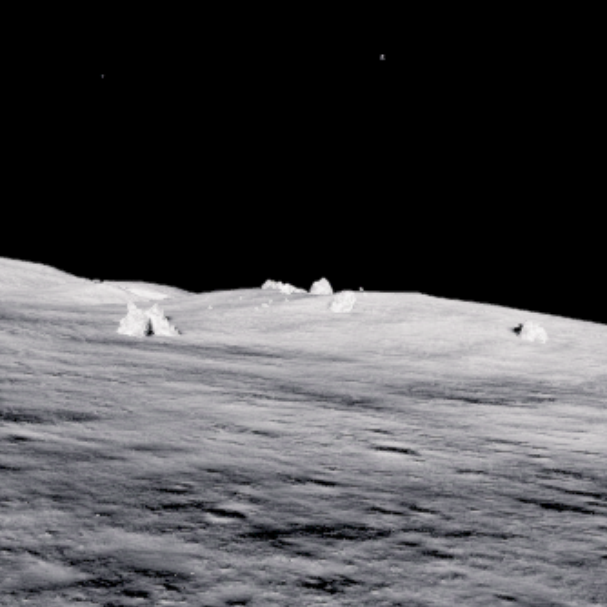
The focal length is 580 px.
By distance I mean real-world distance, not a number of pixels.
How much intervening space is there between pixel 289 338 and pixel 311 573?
175 ft

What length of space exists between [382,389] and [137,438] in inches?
800

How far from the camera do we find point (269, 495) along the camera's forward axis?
13.5 metres

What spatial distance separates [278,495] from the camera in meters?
13.6

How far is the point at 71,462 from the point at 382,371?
34.0m

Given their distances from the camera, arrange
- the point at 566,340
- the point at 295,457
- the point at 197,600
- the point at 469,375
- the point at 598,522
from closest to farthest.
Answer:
the point at 197,600
the point at 598,522
the point at 295,457
the point at 469,375
the point at 566,340

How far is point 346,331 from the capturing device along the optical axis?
221 ft

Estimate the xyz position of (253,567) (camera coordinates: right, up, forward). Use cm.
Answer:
(-75, -416, 957)

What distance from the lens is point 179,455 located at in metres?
16.5

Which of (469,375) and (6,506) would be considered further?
(469,375)

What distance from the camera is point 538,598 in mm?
9267

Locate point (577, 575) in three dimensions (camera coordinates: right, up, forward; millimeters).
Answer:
(4863, -4806, 10351)

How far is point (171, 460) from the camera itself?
1581 centimetres

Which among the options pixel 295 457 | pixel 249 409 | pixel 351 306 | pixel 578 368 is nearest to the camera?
pixel 295 457

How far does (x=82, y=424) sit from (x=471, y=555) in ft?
43.3

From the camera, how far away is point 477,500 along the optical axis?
14.6 metres

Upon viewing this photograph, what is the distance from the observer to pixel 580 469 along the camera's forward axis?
1949 centimetres

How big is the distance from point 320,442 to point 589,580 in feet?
35.1

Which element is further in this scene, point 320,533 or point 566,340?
point 566,340

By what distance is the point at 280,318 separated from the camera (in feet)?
242

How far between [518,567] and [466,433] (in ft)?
46.1

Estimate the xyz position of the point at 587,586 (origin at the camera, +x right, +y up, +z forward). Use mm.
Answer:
(4843, -4789, 9919)

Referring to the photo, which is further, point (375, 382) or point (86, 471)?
point (375, 382)
